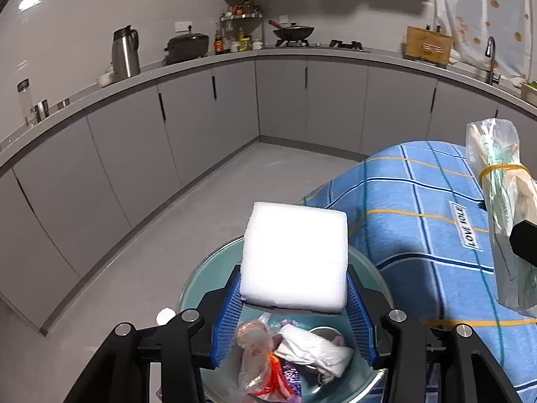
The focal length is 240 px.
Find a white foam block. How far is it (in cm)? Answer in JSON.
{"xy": [295, 248], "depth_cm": 11.5}
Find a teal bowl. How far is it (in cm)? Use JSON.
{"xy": [216, 388], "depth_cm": 16.3}
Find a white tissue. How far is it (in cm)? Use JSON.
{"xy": [302, 347], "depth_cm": 28.5}
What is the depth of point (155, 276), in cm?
91.8
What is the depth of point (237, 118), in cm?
155.1
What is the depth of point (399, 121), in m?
1.313
